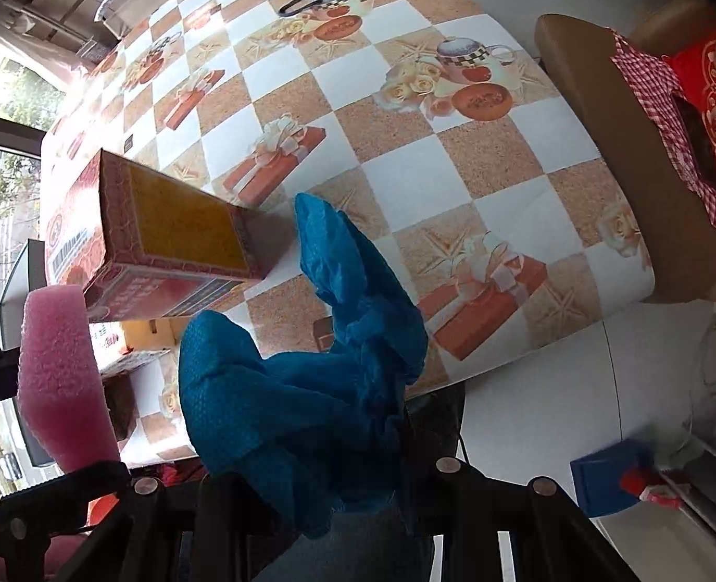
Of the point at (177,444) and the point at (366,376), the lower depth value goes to the point at (366,376).
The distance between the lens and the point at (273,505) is 59 millimeters.
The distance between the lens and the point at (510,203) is 213 millimeters.
